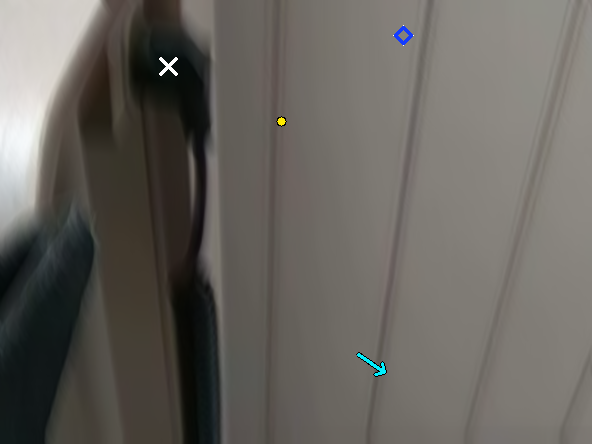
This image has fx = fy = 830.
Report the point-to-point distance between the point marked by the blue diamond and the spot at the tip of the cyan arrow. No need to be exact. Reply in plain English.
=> Just about 41cm.
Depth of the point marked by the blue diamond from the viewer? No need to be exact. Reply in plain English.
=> Looks like 65cm.
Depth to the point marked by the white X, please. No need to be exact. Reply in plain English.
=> I'd estimate 39cm.
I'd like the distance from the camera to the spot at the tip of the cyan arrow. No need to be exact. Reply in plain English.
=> Roughly 91cm.
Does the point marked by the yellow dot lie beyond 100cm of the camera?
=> No.
